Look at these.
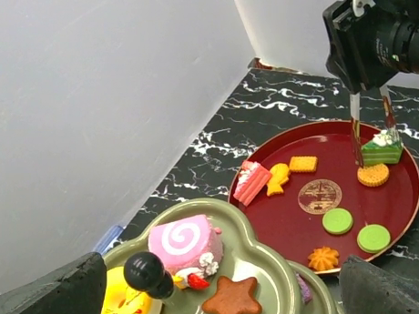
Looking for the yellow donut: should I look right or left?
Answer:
left
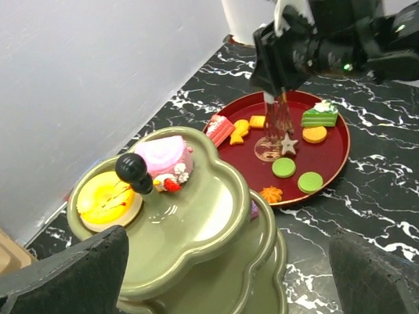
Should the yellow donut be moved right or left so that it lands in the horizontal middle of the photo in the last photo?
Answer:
right
